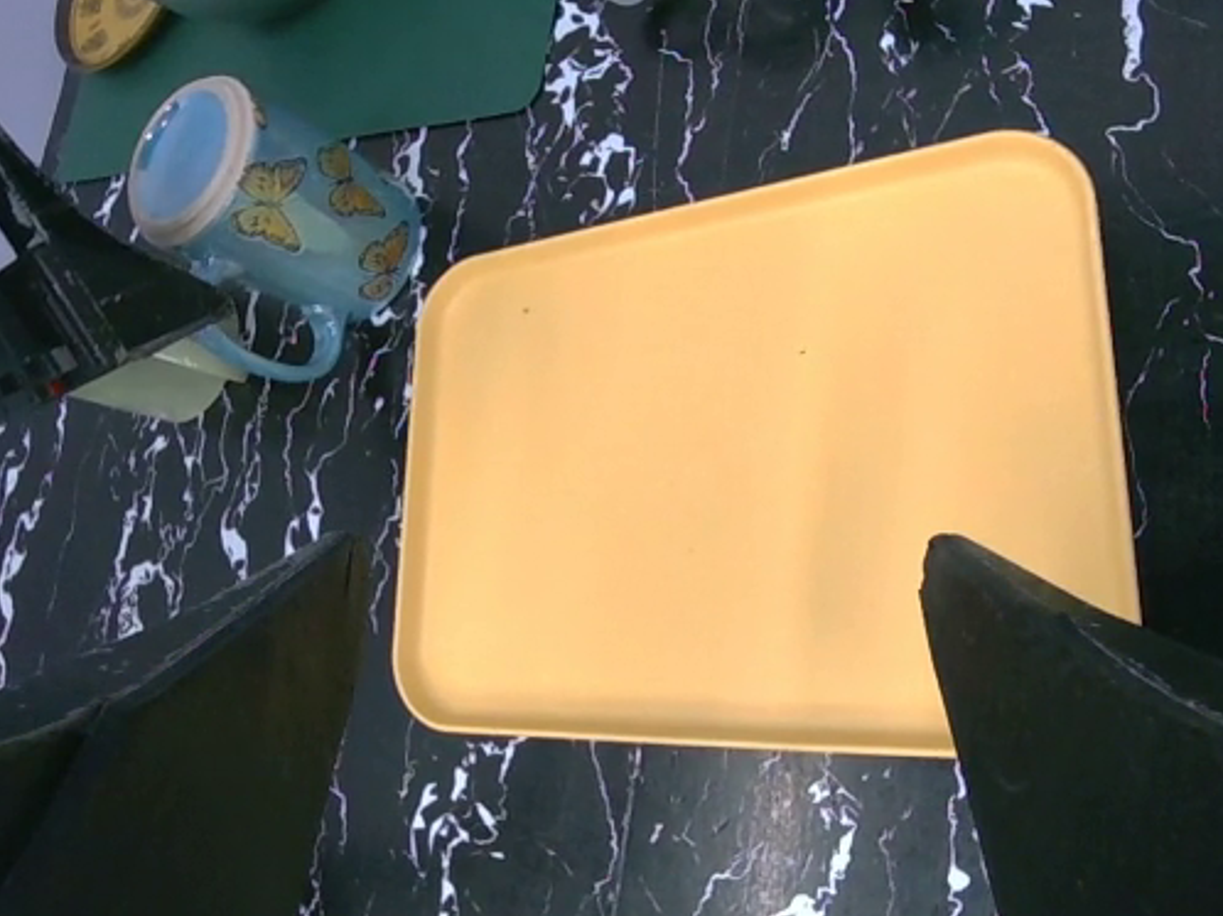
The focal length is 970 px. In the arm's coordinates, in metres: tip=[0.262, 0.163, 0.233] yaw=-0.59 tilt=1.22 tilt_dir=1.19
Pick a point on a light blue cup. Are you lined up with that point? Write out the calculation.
Light blue cup: pixel (276, 212)
Where the gripper would land if lowered straight down: (970, 648)
Offset right in the image ~ -0.259 m
Offset up in the image ~ 0.197 m
Image right, in the arm's axes = (cos(yaw), sin(yaw)) = (cos(-0.59), sin(-0.59)) = (0.831, -0.556)
Image up, in the arm's axes = (-sin(yaw), cos(yaw)) = (0.556, 0.831)
Move = offset right * image right + offset up * image up = -0.259 * (0.831, -0.556) + 0.197 * (0.556, 0.831) = (-0.106, 0.308) m
Goal = tip + move = (0.262, 0.163) + (-0.106, 0.308) = (0.156, 0.471) m
Distance to move = sqrt((-0.106)**2 + 0.308**2) = 0.326 m
Lined up (within 0.02 m)? 0.326 >= 0.02, so no
